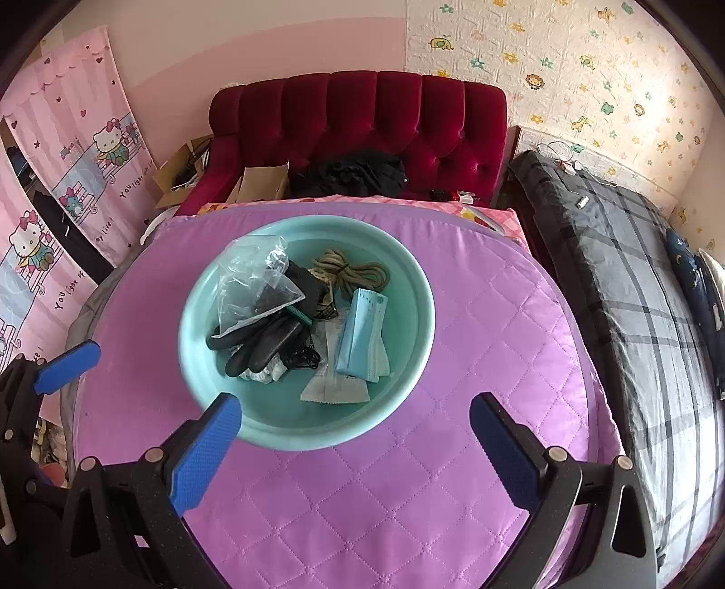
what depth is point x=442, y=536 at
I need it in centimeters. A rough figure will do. 22 cm
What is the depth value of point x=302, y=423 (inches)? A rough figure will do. 11 in
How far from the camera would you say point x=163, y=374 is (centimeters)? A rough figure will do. 33 cm
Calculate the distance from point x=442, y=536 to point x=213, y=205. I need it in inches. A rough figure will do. 30 in
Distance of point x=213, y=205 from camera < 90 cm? yes
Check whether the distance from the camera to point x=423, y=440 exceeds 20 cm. yes
